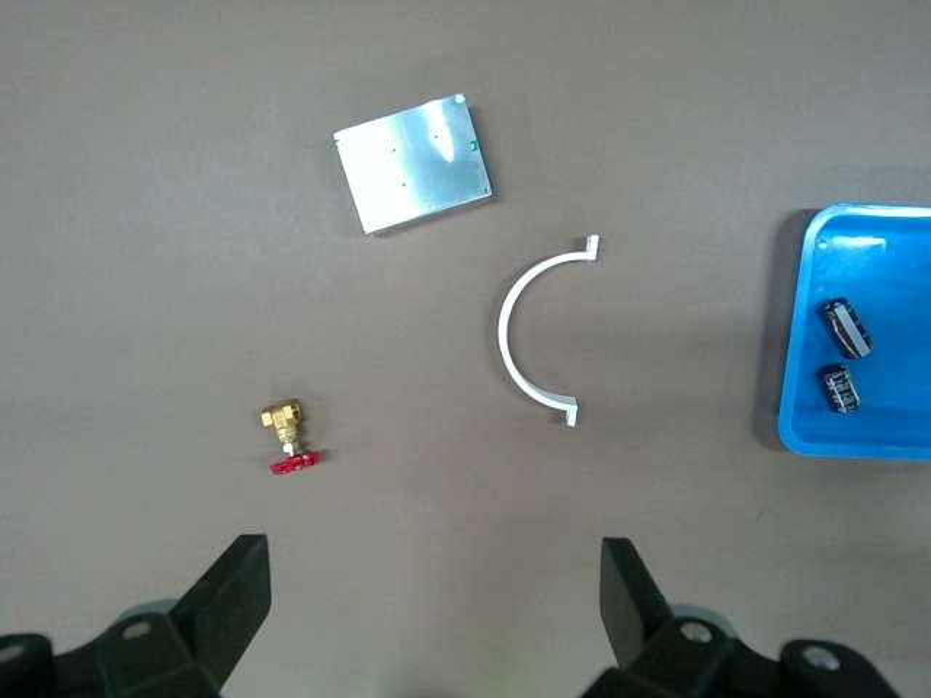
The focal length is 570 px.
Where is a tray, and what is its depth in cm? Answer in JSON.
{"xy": [864, 250], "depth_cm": 59.4}
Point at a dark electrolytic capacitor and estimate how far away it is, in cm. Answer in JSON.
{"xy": [841, 320], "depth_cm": 57.2}
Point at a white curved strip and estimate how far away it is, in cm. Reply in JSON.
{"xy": [547, 399], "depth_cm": 59.4}
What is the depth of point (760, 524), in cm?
64.6
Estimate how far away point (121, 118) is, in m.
0.57
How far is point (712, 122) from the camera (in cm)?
57.4
